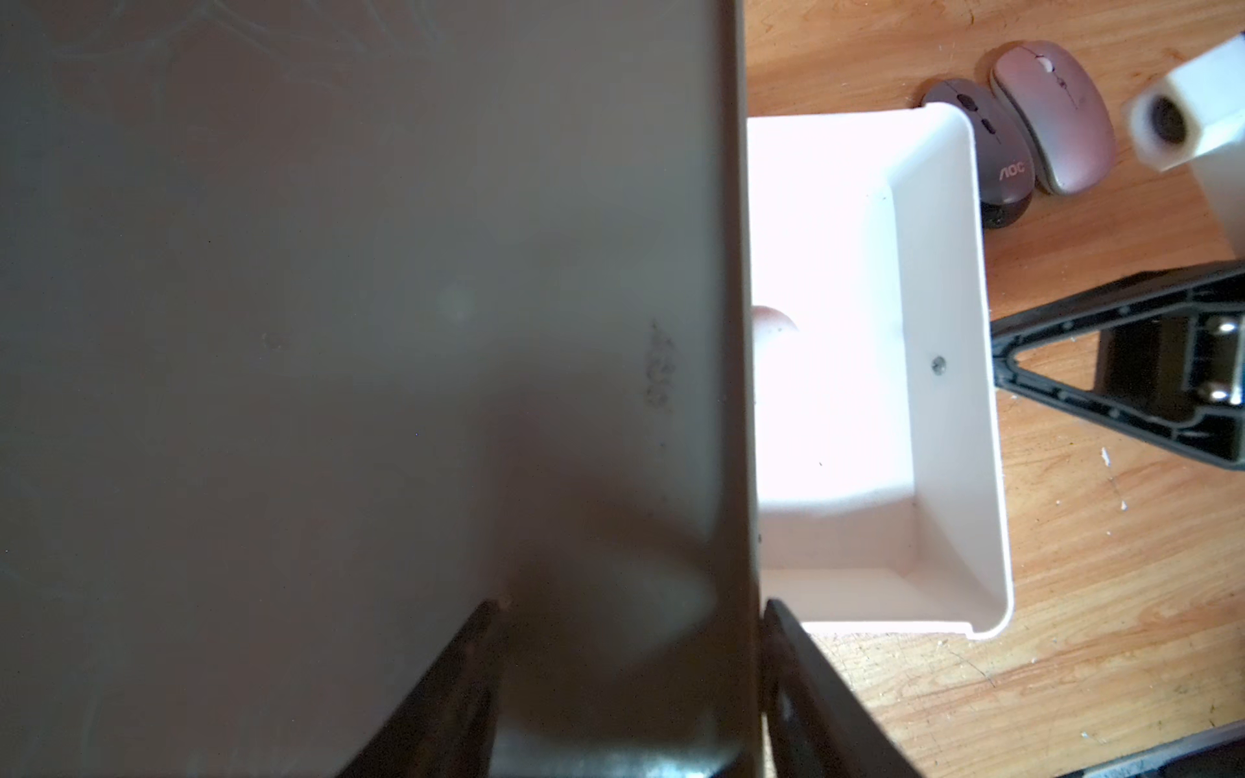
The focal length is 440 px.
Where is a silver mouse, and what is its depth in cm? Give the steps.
Location: (1044, 87)
Endpoints: (1022, 44), (1092, 185)
Apparent span = √((1092 - 1022)² + (185 - 44)²) = 157 px
Actual span ≈ 11.1 cm
Depth = focal length · actual span / apparent span = 440 · 11.1 / 157 = 31.1 cm
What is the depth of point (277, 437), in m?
0.10
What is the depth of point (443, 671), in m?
0.07
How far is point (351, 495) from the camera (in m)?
0.10
